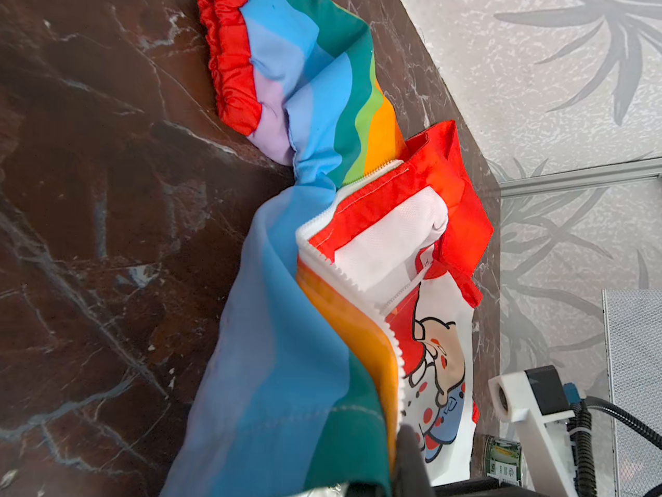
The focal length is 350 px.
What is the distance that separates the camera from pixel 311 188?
0.24 metres

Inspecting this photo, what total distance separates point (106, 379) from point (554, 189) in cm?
91.2

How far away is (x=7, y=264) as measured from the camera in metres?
0.15

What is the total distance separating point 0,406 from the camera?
143mm

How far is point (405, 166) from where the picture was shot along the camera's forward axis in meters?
0.31

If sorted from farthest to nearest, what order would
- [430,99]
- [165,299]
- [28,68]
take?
[430,99]
[165,299]
[28,68]

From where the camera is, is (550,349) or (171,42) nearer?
(171,42)

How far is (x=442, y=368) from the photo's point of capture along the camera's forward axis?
12.81 inches

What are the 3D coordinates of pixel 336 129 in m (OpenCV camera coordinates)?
(0.006, -0.079, 0.251)

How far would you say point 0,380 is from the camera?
143 mm

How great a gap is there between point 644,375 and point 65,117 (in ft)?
2.81

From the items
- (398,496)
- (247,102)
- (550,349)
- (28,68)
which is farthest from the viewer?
(550,349)

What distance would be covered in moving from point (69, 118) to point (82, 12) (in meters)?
0.04

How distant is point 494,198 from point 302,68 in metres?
0.65

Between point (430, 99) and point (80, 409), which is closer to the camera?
point (80, 409)

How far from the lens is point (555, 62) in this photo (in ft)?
1.64

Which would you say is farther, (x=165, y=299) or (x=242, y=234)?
(x=242, y=234)

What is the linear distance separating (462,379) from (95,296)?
0.30 meters

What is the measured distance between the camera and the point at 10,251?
0.15 m

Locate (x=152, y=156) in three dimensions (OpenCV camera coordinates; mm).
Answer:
(-85, -42, 187)

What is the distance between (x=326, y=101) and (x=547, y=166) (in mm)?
735

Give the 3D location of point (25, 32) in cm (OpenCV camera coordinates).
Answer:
(-11.5, -7.8, 15.4)

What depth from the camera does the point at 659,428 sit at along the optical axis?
553 mm
